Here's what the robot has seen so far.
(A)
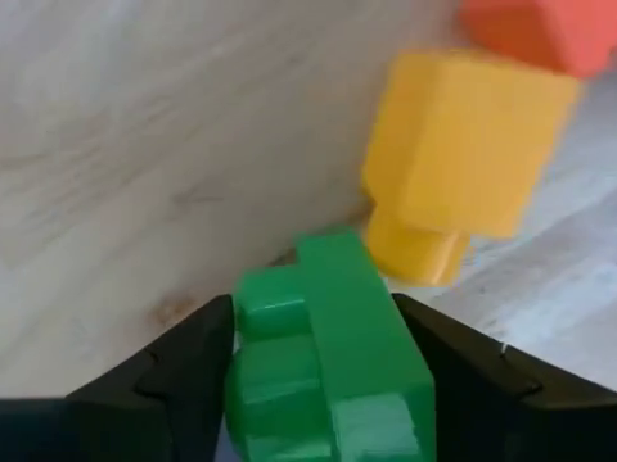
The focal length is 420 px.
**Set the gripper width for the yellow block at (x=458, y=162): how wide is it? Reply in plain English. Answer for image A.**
I'd say 4.6 cm.

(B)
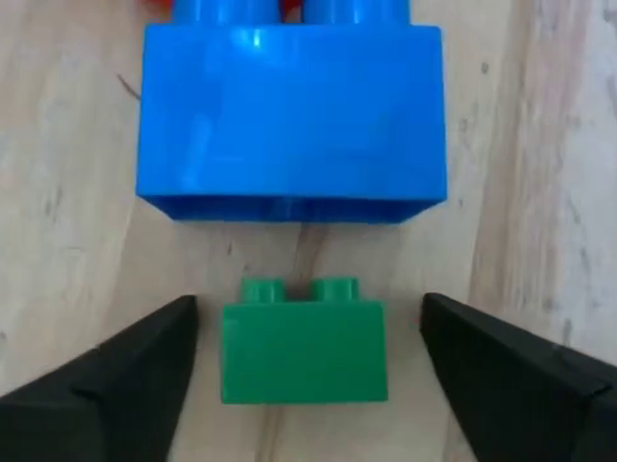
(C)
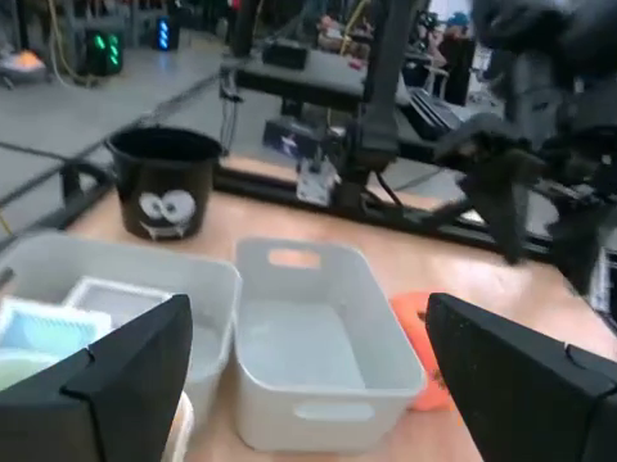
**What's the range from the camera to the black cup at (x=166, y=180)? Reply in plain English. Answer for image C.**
49.1 cm, roughly.

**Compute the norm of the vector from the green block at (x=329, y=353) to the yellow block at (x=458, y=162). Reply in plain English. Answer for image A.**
About 6.3 cm apart.

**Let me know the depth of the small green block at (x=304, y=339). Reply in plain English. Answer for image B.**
Estimated at 8.3 cm.

